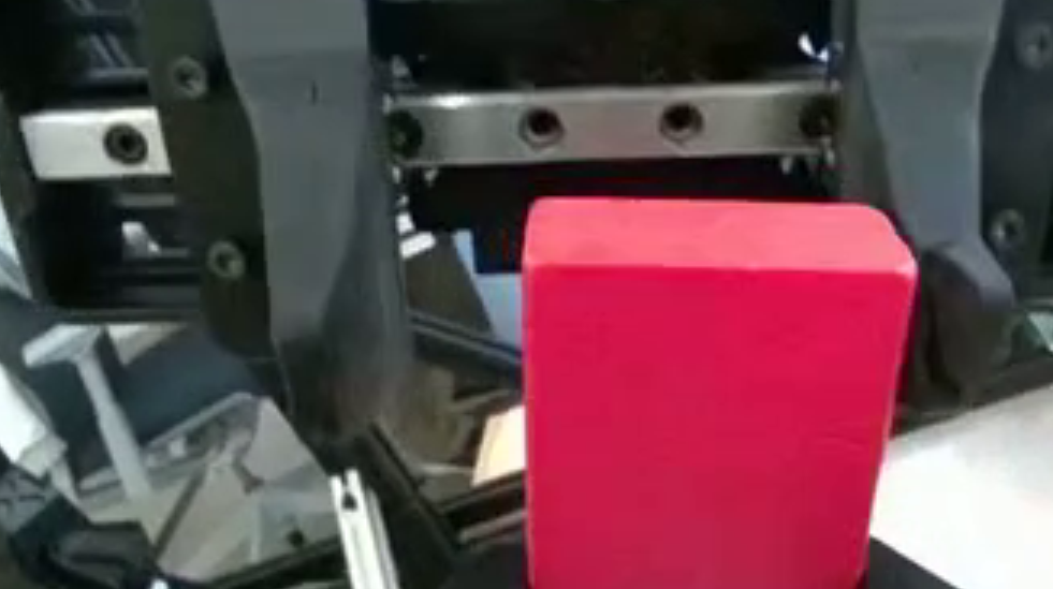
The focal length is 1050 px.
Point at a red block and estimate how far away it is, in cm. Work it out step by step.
Location: (706, 477)
Edge pixels: (526, 498), (874, 498)
Apparent size = 874 - 526 = 348 px
True size ≈ 3.0 cm
Depth = focal length · true size / apparent size = 1050 · 3.0 / 348 = 9.1 cm
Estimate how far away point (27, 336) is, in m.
2.17
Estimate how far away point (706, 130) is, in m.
0.14
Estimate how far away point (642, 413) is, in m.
0.09
